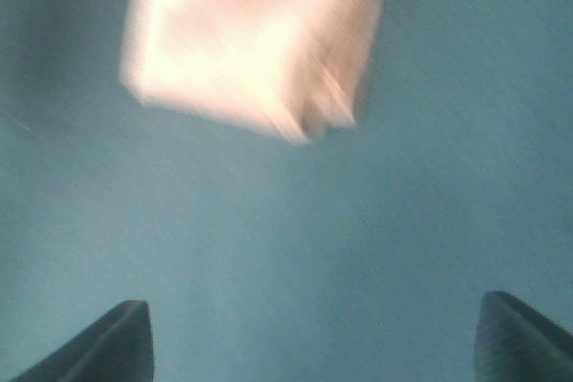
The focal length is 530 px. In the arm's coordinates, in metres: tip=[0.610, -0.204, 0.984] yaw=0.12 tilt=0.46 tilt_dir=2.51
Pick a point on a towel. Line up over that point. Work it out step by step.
Towel: at (253, 45)
Where the gripper would land: (428, 226)
Offset right in the picture ~ -0.129 m
Offset up in the picture ~ 0.129 m
Picture right, in the arm's axes = (cos(yaw), sin(yaw)) = (cos(0.12), sin(0.12)) = (0.993, 0.120)
Picture up, in the arm's axes = (-sin(yaw), cos(yaw)) = (-0.120, 0.993)
Move = offset right * picture right + offset up * picture up = -0.129 * (0.993, 0.120) + 0.129 * (-0.120, 0.993) = (-0.144, 0.113) m
Goal = tip + move = (0.610, -0.204) + (-0.144, 0.113) = (0.466, -0.091) m
Length of the move = sqrt((-0.144)**2 + 0.113**2) = 0.183 m
Lined up before moving (within 0.02 m)? 0.183 >= 0.02, so no
